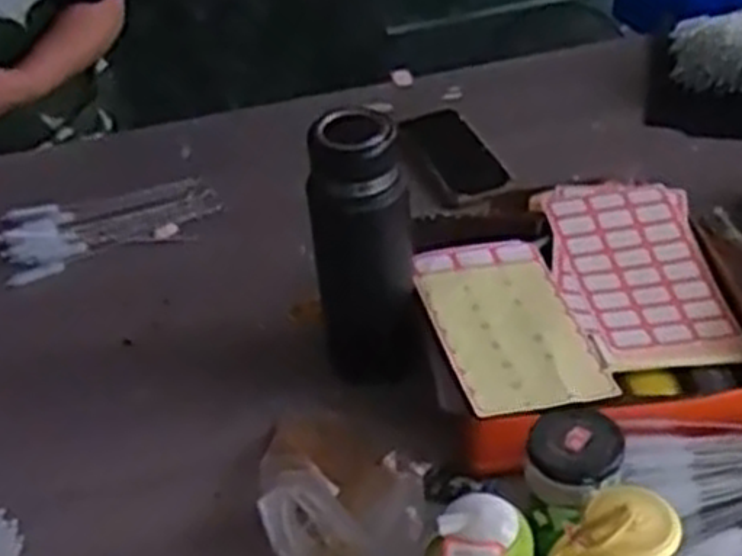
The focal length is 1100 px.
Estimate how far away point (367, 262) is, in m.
0.84
